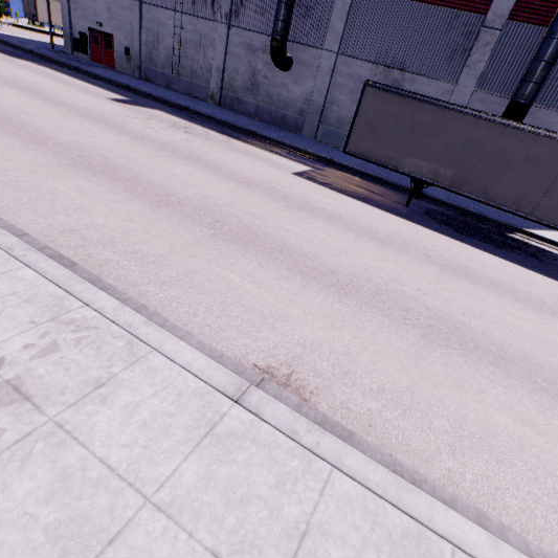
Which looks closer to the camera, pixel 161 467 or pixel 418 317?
pixel 161 467

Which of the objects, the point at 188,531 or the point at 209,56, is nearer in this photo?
the point at 188,531

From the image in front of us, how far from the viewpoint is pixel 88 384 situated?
3.61 metres

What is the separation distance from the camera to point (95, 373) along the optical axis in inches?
148

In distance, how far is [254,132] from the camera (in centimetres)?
1951

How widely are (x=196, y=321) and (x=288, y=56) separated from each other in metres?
21.7

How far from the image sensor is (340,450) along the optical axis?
357 centimetres

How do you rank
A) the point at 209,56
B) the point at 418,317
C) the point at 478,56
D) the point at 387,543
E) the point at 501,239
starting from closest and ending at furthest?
the point at 387,543
the point at 418,317
the point at 501,239
the point at 478,56
the point at 209,56

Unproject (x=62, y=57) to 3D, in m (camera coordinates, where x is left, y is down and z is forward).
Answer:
(16.85, -17.28, 27.03)

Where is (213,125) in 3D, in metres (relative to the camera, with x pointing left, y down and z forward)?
(3.75, -8.82, 19.56)

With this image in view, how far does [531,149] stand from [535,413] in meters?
10.2

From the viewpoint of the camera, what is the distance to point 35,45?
95.6 feet

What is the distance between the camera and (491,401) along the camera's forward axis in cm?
518

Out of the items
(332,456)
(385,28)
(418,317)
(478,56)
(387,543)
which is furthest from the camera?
(385,28)

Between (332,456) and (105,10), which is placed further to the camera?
(105,10)

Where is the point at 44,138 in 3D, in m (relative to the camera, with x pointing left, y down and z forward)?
(7.26, -4.34, 10.73)

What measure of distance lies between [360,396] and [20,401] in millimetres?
3937

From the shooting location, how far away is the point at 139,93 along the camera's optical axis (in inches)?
878

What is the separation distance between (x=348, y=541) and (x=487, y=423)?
3103 millimetres

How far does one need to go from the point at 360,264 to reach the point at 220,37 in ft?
73.9

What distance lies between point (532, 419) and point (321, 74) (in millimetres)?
21626

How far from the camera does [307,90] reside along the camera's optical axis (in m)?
21.8

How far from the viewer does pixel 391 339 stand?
597cm
